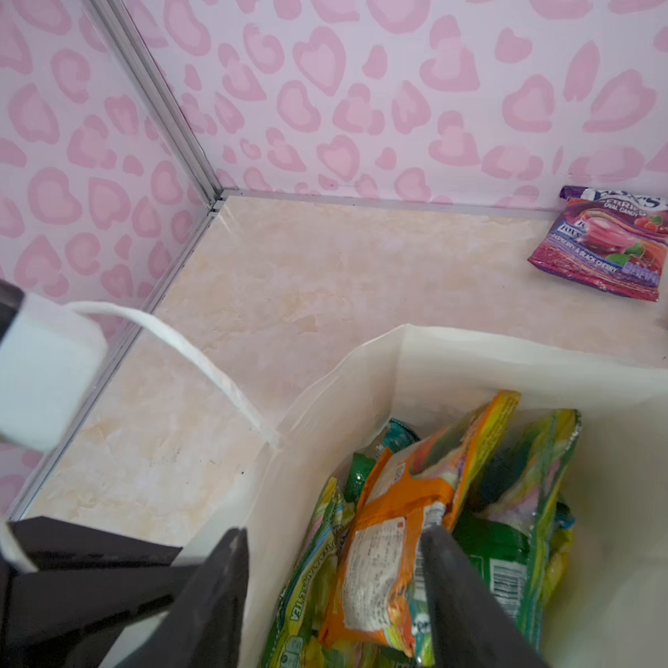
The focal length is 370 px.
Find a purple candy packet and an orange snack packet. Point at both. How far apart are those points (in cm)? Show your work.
Purple candy packet: at (607, 242), depth ≈ 41.9 cm
Orange snack packet: at (395, 497), depth ≈ 21.6 cm
Offset in the image plane ≈ 33.1 cm
Depth offset = 41.9 - 21.6 = 20.3 cm
Straight-line distance = √(offset in the image plane² + depth offset²) = √(33.1² + 20.3²) = 38.8 cm
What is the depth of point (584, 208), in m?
0.448
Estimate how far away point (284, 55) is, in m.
0.499
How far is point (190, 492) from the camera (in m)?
0.436
